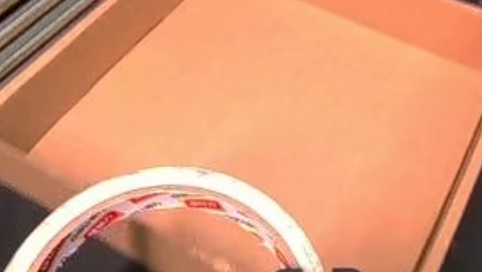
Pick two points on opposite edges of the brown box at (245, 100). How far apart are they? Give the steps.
Real span ≈ 20.0 cm
Endpoints: (68, 32), (471, 188)
Span in the image = √((471 − 68)² + (188 − 32)²) = 432 px
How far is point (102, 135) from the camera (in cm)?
31.6
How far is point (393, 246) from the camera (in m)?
0.285
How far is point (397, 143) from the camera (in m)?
0.325
